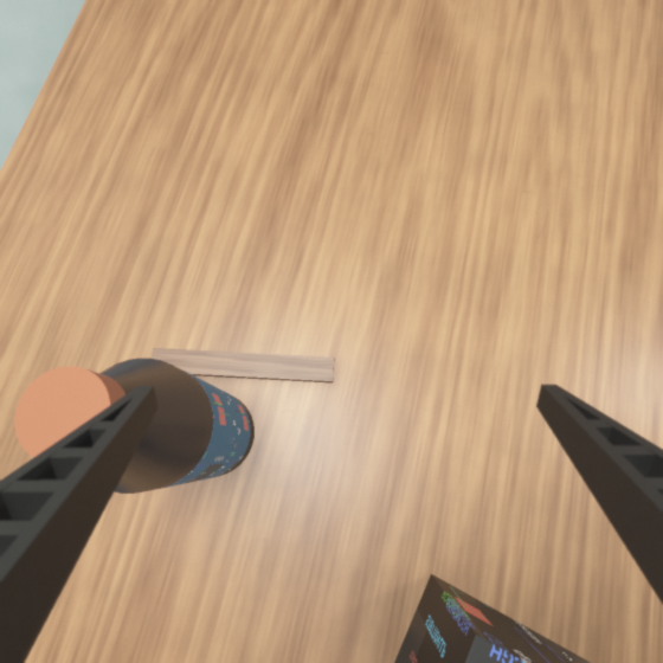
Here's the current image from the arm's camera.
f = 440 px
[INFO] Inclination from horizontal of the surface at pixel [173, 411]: 65 deg
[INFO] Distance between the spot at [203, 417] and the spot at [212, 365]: 4.8 in
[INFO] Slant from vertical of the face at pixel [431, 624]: 0 deg
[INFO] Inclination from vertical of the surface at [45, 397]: 90 deg
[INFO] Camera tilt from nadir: 15 deg
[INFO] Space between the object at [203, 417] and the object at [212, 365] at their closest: 0.4 in
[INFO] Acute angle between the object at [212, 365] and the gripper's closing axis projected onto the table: 3 deg
